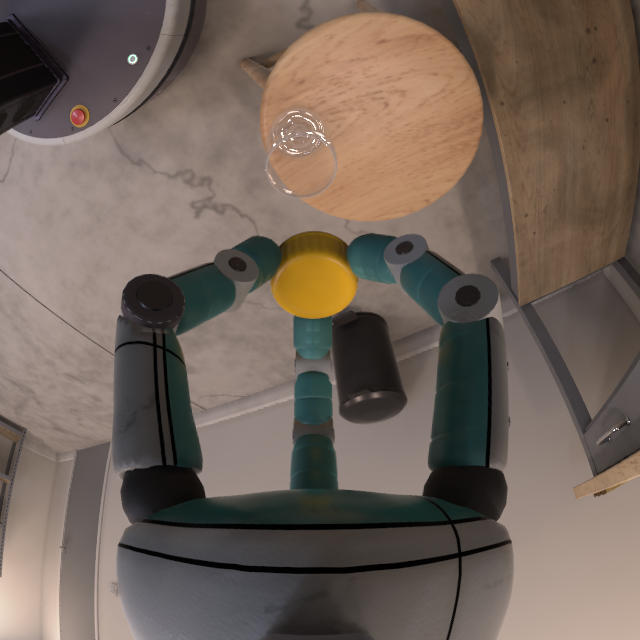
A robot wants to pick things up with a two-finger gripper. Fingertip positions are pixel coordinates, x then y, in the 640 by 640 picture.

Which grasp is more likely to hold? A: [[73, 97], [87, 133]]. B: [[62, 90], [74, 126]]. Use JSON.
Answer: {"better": "A", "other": "slips"}

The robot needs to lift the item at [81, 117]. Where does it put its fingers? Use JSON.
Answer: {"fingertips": [[72, 100], [86, 131]]}

